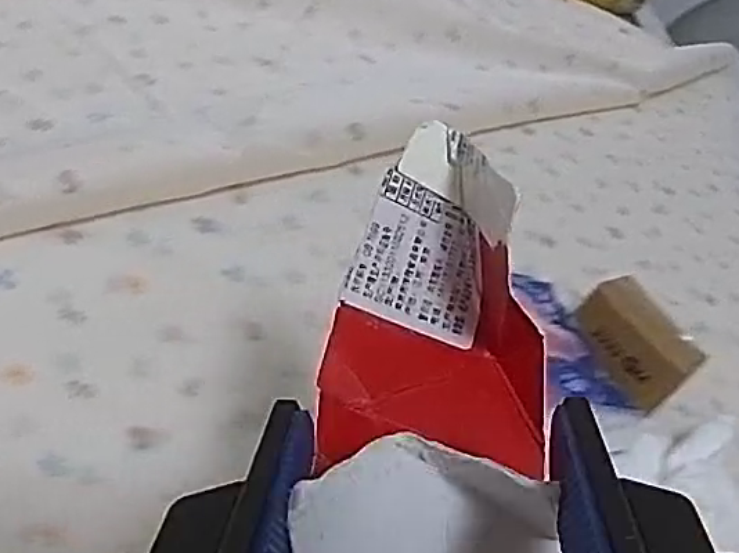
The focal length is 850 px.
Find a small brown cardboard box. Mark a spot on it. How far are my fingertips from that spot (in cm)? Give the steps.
Where the fingertips would meet: pixel (424, 431), depth ~ 13.1 cm
Small brown cardboard box: pixel (645, 357), depth ~ 28.7 cm
Forward = object depth - fingertip depth = 28.7 - 13.1 = 15.6 cm
Right of the fingertips ~ 7.7 cm
Down from the fingertips ~ 1.6 cm
Straight-line distance = sqrt(forward**2 + right**2 + down**2) = sqrt(15.6**2 + 7.7**2 + 1.6**2) = 17.5 cm
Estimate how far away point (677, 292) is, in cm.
37.8
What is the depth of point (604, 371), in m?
0.284
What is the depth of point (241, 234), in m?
0.283
